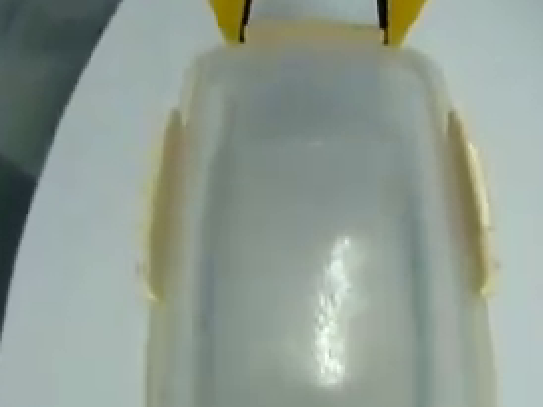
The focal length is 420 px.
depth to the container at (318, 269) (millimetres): 171
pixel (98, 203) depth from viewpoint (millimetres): 239
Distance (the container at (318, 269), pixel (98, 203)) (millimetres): 144
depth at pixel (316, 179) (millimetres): 192
